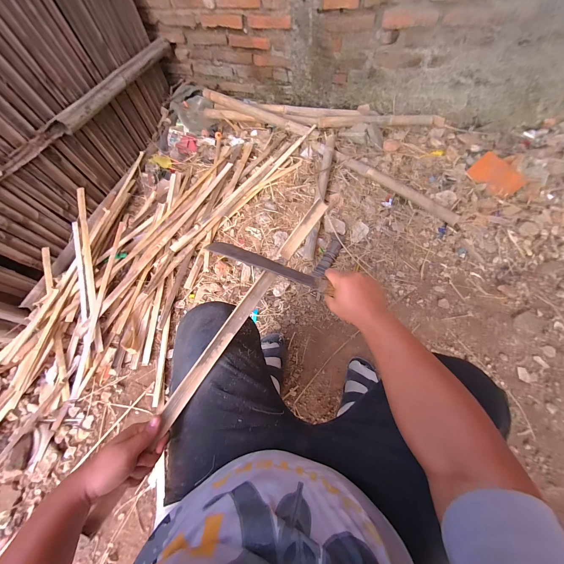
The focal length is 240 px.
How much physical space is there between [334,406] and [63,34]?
1.594 metres

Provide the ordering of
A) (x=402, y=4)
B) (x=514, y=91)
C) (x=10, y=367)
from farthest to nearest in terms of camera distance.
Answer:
(x=514, y=91), (x=402, y=4), (x=10, y=367)

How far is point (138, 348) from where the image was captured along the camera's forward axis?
0.851 m

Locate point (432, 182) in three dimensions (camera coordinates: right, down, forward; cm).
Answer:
(64.2, -42.6, 102.0)

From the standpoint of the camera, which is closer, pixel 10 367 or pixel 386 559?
pixel 386 559

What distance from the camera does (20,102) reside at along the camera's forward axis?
31.39 inches

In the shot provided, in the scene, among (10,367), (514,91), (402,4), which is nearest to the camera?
(10,367)

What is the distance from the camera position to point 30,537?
27.8 centimetres

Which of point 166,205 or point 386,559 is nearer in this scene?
point 386,559

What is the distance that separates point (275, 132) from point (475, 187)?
3.168ft

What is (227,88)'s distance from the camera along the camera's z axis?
134.3 cm

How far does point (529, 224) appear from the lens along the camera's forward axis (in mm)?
968

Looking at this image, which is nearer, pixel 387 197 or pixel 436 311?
pixel 436 311

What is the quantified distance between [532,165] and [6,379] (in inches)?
86.80

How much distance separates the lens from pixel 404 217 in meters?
0.999

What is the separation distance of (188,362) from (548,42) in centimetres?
175.9

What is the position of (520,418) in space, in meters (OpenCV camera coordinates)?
(0.692, 0.396, 0.696)

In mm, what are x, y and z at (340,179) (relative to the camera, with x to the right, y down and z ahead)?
(265, -461, 1077)

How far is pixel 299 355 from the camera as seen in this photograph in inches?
32.54

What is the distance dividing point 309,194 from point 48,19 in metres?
1.078

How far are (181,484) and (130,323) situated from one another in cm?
64.4

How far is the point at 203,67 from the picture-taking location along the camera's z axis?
4.289 ft

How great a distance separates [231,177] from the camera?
1.130 metres
